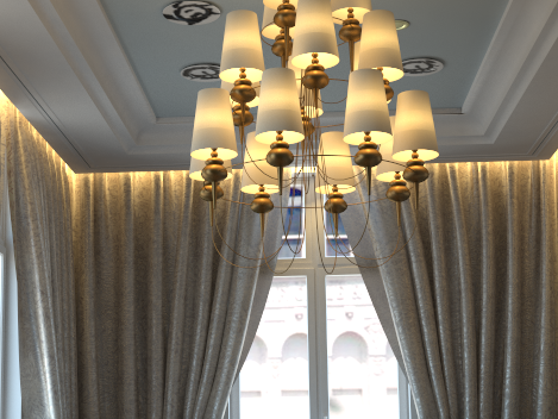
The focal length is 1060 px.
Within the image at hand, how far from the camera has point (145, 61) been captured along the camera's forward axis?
8732mm

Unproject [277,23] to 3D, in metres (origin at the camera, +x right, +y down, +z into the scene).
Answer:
(-0.01, -1.04, 6.00)

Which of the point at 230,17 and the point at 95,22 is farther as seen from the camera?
the point at 95,22

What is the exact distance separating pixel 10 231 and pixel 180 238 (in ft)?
6.07

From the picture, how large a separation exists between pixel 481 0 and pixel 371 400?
1065 centimetres

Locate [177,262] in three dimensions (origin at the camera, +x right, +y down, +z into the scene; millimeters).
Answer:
(-1049, 550, 10897)

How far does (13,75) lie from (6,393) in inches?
121

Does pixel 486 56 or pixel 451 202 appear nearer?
pixel 486 56

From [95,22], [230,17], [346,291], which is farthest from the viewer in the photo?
[346,291]

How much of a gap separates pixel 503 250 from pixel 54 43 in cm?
548

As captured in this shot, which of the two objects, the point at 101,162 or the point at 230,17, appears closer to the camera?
the point at 230,17

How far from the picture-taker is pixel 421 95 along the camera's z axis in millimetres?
5896

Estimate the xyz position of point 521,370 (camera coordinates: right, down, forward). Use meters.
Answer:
(2.48, 1.65, 10.77)

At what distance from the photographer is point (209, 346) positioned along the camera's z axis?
1064 centimetres

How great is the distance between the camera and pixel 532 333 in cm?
1085

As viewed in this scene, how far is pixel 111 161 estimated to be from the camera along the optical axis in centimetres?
1072

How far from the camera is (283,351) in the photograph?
1753cm

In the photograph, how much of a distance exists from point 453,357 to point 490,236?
4.26ft

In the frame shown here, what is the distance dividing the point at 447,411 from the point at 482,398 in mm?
376

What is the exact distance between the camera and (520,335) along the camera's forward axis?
1061 cm

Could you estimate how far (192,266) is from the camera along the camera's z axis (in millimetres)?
11055

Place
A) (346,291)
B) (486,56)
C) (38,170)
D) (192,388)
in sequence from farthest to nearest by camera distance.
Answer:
(346,291), (192,388), (38,170), (486,56)

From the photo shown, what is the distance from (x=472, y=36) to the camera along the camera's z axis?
8378 mm
